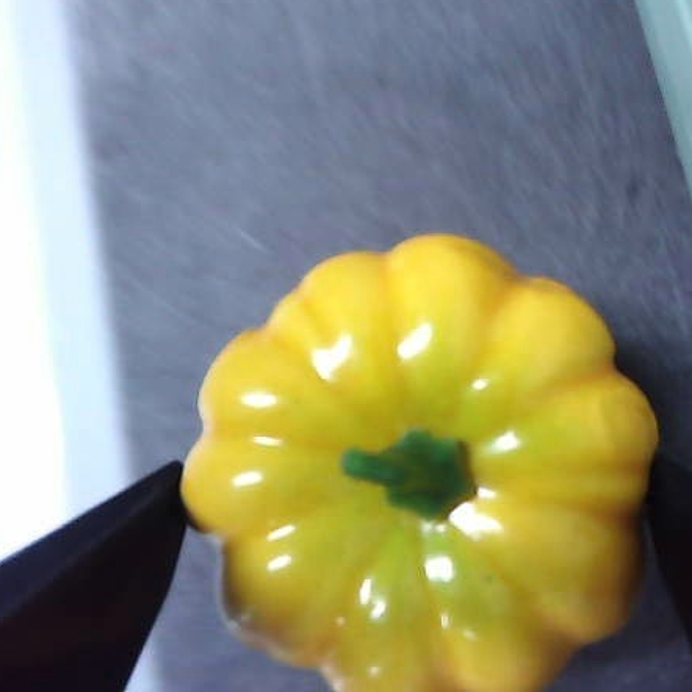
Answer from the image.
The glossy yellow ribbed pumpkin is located 2.7 centimeters from the end effector's fingertips.
